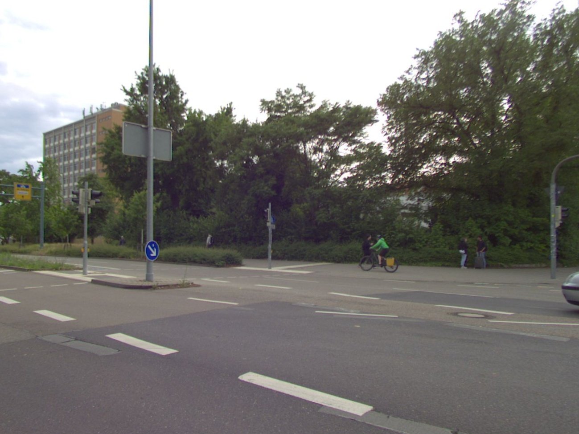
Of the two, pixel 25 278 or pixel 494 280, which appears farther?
pixel 494 280

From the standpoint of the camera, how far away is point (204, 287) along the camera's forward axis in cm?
1323

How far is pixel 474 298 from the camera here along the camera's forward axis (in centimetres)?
1243

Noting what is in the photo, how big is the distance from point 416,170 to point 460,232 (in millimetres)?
5641

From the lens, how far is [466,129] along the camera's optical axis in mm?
29503

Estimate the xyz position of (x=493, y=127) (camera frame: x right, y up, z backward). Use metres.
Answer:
(13.05, 5.62, -30.76)

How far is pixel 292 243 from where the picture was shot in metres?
31.8

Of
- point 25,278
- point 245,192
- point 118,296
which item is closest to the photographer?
point 118,296

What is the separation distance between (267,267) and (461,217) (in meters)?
12.9

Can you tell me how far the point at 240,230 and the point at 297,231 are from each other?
5734 mm

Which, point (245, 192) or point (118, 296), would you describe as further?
point (245, 192)

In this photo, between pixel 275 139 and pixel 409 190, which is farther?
pixel 409 190

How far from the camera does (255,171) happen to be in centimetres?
3414

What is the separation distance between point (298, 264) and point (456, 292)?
51.4 feet

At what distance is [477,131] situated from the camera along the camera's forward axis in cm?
2931

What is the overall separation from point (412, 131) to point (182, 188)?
86.0 feet

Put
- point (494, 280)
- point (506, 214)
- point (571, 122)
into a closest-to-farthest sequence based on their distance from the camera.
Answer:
point (494, 280)
point (571, 122)
point (506, 214)

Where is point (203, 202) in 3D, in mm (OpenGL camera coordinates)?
(-10726, 1706, -54561)

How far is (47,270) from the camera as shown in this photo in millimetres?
17595

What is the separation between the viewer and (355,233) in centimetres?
2912

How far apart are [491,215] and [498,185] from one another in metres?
5.45

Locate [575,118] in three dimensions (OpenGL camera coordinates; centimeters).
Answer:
(1403, 475, -2410)

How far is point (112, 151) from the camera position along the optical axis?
42.2m
